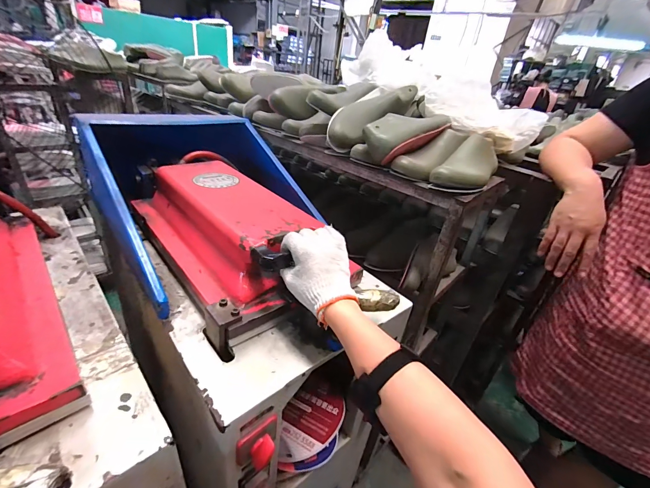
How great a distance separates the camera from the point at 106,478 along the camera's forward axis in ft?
1.032

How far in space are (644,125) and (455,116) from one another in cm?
40.3

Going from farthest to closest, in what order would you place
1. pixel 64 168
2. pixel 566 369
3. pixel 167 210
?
pixel 64 168, pixel 566 369, pixel 167 210

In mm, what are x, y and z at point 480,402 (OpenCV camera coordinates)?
(617, 630, 1243)

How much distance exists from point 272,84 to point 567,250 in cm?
84.4

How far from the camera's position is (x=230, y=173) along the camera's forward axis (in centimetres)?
72.6

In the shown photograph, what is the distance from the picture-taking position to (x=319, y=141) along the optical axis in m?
0.758

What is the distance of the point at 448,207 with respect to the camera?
593mm

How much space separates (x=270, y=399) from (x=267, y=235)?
0.782ft

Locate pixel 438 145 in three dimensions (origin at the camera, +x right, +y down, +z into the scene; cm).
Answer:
(24.7, -21.5, 68.1)

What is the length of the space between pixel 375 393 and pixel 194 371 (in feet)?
0.824

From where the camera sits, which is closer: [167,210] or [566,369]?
[167,210]

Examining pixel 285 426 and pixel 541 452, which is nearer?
pixel 285 426

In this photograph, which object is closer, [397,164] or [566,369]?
[397,164]

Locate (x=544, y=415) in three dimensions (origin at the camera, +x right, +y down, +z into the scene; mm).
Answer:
(567, 443, 808)

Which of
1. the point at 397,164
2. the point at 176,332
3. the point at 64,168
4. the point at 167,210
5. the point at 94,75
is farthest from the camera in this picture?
the point at 64,168

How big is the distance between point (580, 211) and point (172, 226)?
0.806 m

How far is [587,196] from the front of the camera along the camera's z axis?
583mm

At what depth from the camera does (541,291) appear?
1.052 m

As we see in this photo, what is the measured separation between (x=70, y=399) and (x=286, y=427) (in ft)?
1.513

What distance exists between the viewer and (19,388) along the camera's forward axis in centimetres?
33.4

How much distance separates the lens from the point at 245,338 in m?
0.485

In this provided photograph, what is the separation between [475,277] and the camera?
87.5cm
